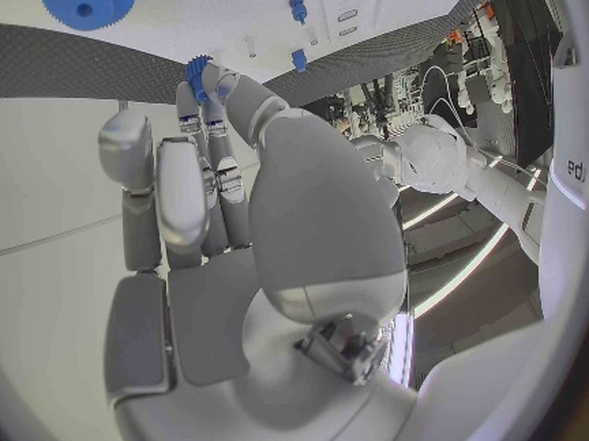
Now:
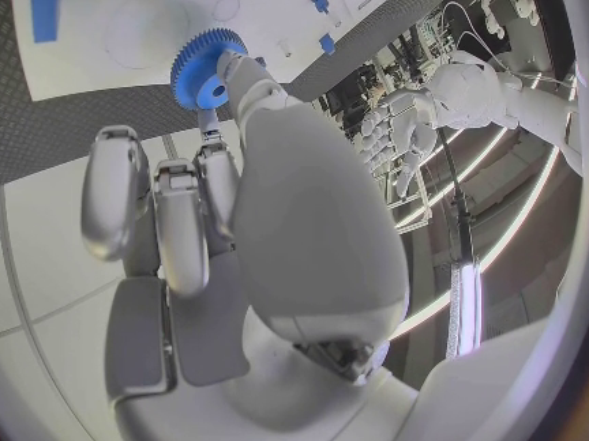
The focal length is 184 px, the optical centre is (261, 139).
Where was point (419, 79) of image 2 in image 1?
[383, 126]
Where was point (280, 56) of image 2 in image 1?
[243, 54]
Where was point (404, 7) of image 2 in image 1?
[386, 53]
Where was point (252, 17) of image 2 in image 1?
out of view
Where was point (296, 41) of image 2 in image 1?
[265, 44]
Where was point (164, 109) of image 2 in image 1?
[107, 70]
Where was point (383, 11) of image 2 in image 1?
[365, 49]
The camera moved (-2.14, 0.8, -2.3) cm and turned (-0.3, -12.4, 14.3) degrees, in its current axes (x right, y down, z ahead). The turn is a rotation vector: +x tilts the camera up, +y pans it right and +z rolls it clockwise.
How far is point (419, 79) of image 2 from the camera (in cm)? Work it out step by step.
Match in image 1: (383, 126)
Lens distortion: too large to triangulate
Depth by eye ≈ 60.0 cm
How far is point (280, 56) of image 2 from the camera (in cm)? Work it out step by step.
Match in image 1: (243, 54)
Lens distortion: too large to triangulate
Depth by eye ≈ 26.1 cm
